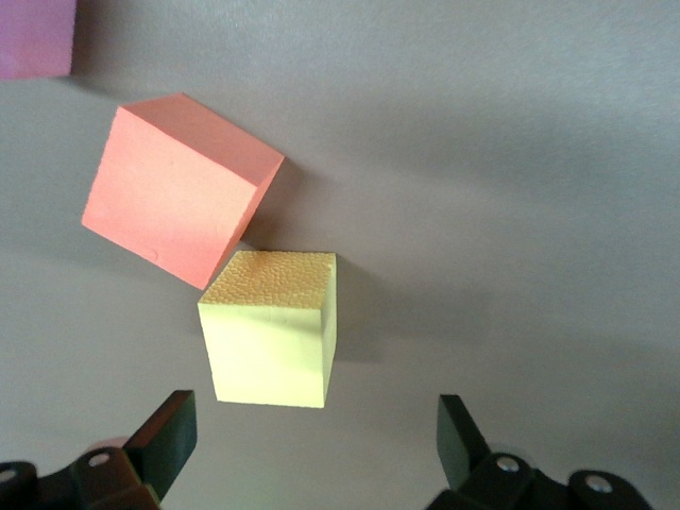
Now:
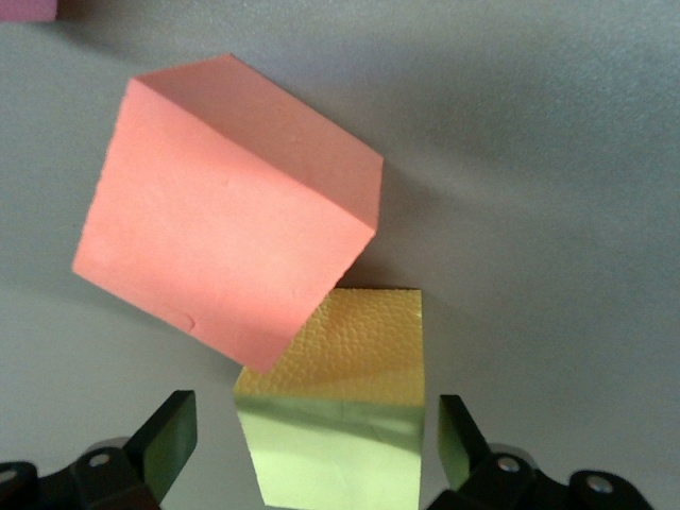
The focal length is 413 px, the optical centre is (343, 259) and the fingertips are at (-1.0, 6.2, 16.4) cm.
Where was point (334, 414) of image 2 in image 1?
[264, 315]
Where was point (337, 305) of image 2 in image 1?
[275, 260]
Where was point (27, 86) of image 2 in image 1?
[48, 117]
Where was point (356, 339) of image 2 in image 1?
[284, 277]
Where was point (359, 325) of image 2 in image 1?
[288, 271]
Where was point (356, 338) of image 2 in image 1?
[284, 277]
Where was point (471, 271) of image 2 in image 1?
[362, 235]
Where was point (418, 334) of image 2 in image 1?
[326, 275]
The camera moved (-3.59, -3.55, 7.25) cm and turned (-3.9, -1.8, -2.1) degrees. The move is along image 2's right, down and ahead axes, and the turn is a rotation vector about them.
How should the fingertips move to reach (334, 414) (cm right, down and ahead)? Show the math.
Match in image 1: (264, 315)
Lens distortion: small
With the camera's turn undone = (264, 315) rotated by (3.9, 1.8, 2.1) degrees = (276, 284)
Shift in y = 284 - 414 = -130 px
Pixels from centre = 284 - 259 = 25 px
Depth = (focal length * move down - pixels from centre * move ahead) / shift = (413 * (-3.55) - 25 * 7.25) / (-130) = (-1466.15 - 181.25) / (-130) = -1647.4 / (-130) = 12.7 cm
Right of the camera = (x - centre x) * depth / focal length = (334 - 343) * 12.7 / 413 = -0.3 cm
Down from the camera = (y - centre y) * depth / focal length = (414 - 259) * 12.7 / 413 = 4.8 cm
Offset = (right, down, depth) - fingertips = (-0.3, 4.8, 12.7) - (-1.0, 6.2, 16.4) = (0.7, -1.4, -3.7) cm
Between the fingers? maybe
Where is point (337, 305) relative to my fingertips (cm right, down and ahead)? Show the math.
Match in image 1: (275, 260)
Lens distortion: small
With the camera's turn undone = (275, 260) rotated by (3.9, 1.8, 2.1) degrees = (289, 230)
Shift in y = 230 - 305 = -75 px
Pixels from centre = 230 - 259 = -29 px
Depth = (focal length * move down - pixels from centre * move ahead) / shift = (413 * (-3.55) - (-29) * 7.25) / (-75) = (-1466.15 - (-210.25)) / (-75) = -1255.9 / (-75) = 16.7 cm
Right of the camera = (x - centre x) * depth / focal length = (337 - 343) * 16.7 / 413 = -0.2 cm
Down from the camera = (y - centre y) * depth / focal length = (305 - 259) * 16.7 / 413 = 1.9 cm
Offset = (right, down, depth) - fingertips = (-0.2, 1.9, 16.7) - (-1.0, 6.2, 16.4) = (0.8, -4.3, 0.3) cm
Between the fingers? no
